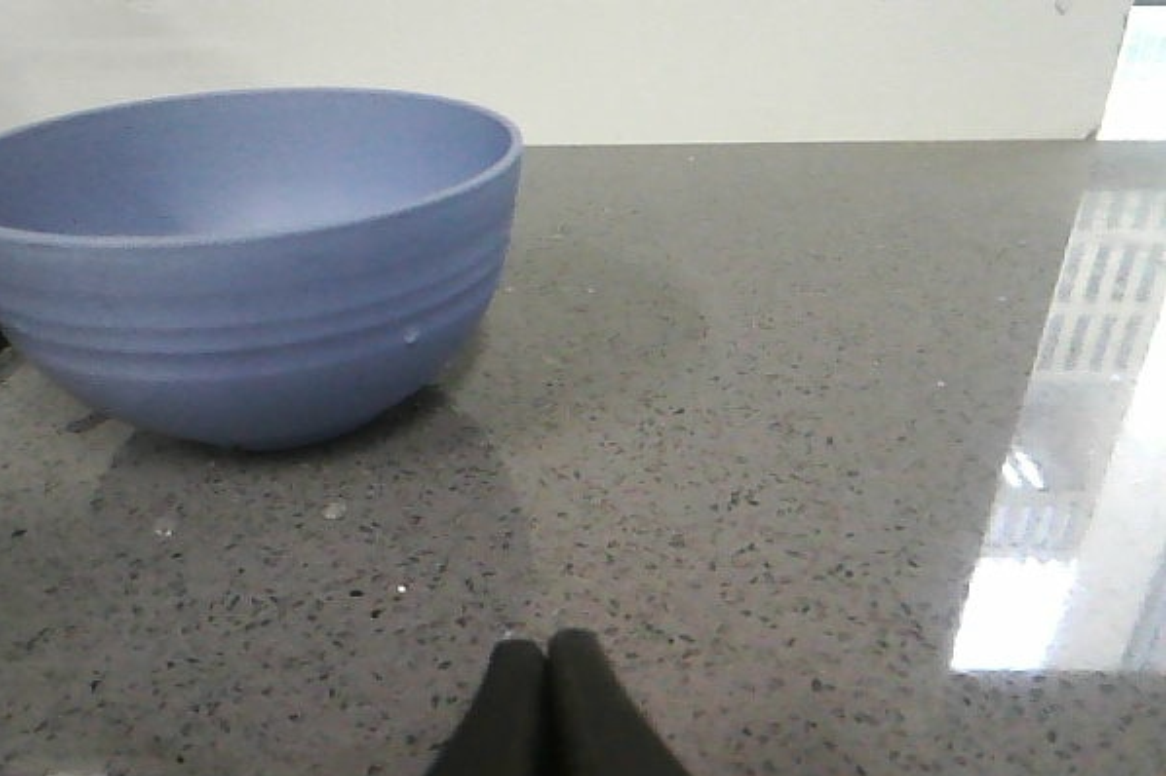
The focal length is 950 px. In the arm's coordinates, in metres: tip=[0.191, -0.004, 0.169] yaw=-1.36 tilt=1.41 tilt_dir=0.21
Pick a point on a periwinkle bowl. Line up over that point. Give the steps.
Periwinkle bowl: at (233, 264)
Spot straight below the gripper: below the image
Gap right in the image ≈ -0.063 m
Gap up in the image ≈ 0.103 m
Image right, in the arm's axes = (cos(yaw), sin(yaw)) = (cos(-1.36), sin(-1.36)) = (0.209, -0.978)
Image up, in the arm's axes = (-sin(yaw), cos(yaw)) = (0.978, 0.209)
Move = gap right × image right + gap up × image up = -0.063 × (0.209, -0.978) + 0.103 × (0.978, 0.209) = (0.088, 0.083) m
Target = tip + move = (0.191, -0.004) + (0.088, 0.083) = (0.279, 0.079) m
Length of the move = √(0.088² + 0.083²) = 0.121 m
Lined up before moving (within 0.02 m)? 0.121 ≥ 0.02, so no
